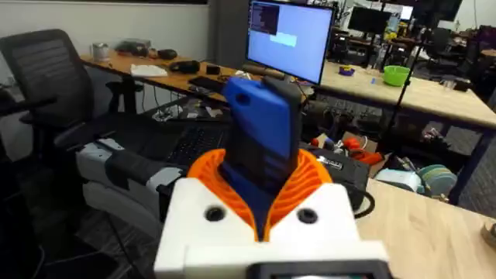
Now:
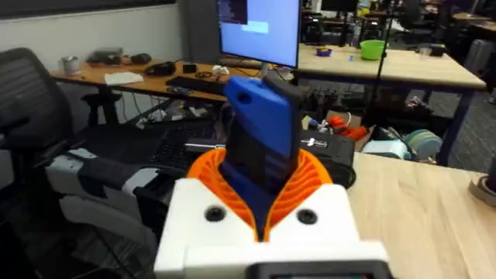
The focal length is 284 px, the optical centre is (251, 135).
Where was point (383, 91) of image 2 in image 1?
[401, 118]
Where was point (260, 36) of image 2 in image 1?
[286, 48]
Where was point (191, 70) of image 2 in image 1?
[214, 72]
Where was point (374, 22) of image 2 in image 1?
[401, 49]
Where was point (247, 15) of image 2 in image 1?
[277, 27]
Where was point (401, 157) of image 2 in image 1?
[414, 190]
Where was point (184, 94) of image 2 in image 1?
[204, 95]
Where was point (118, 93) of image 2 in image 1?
[140, 84]
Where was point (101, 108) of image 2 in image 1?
[122, 97]
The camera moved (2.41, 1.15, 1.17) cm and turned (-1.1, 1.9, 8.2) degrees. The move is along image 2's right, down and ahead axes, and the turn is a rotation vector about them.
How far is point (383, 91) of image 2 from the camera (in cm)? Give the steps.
Match in image 1: (401, 118)
Lens distortion: small
Corrected for the turn = (401, 118) rotated by (1.1, -1.9, -8.2) degrees = (385, 93)
Disparity in x = 385 - 383 = 2 px, too small to triangulate
Depth ≈ 242.0 cm
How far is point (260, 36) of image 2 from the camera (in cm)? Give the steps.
Match in image 1: (286, 48)
Lens distortion: small
Corrected for the turn = (286, 48) rotated by (1.1, -1.9, -8.2) degrees = (264, 39)
Disparity in x = 264 - 260 = 4 px, too small to triangulate
Depth ≈ 149.1 cm
